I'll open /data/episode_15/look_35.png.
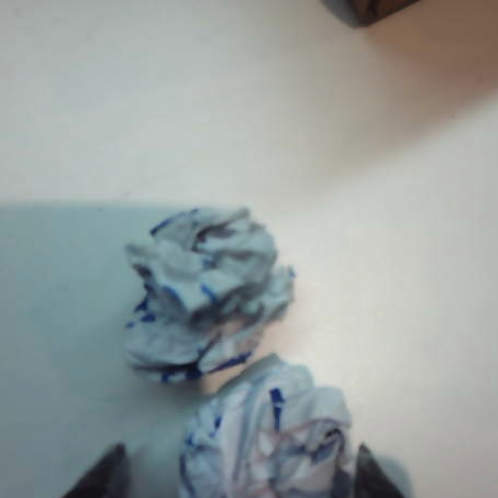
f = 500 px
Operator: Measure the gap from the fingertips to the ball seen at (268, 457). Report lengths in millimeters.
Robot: 7 mm
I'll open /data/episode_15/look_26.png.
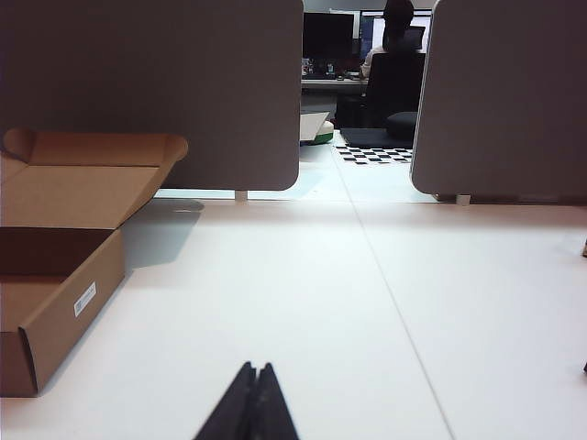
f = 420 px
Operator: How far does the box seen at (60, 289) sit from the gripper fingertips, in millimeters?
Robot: 317 mm
